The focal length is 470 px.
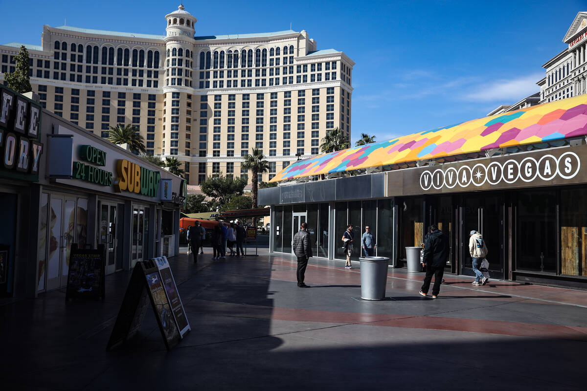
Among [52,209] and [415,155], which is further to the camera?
[415,155]

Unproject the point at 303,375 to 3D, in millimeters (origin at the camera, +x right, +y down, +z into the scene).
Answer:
(112, 2007, 5250)

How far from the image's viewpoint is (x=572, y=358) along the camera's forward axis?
6055 mm

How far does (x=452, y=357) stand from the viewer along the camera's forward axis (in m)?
6.10

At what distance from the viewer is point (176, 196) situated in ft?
81.0

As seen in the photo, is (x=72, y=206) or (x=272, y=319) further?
(x=72, y=206)

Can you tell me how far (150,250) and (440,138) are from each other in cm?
1342

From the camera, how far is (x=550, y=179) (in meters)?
13.8

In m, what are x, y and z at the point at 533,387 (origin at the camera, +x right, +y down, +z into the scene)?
(2.51, 2.01, 4.91)

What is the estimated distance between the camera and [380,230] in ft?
71.7

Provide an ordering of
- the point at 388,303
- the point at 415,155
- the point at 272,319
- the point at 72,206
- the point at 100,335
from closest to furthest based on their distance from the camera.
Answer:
1. the point at 100,335
2. the point at 272,319
3. the point at 388,303
4. the point at 72,206
5. the point at 415,155

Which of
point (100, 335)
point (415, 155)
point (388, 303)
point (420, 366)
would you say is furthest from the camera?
point (415, 155)

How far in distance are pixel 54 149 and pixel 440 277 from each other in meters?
9.59

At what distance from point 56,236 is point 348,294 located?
756 cm

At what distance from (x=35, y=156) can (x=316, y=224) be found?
1816 centimetres

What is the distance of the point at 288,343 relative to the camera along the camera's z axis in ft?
22.1

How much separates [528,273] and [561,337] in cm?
856

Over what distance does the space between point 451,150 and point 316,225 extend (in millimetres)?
10639

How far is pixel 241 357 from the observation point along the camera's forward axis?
5965 millimetres

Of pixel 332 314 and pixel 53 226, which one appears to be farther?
pixel 53 226

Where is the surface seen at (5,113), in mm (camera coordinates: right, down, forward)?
(-5443, -1547, 8875)

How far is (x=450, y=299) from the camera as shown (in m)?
11.4

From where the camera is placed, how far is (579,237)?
1396 cm
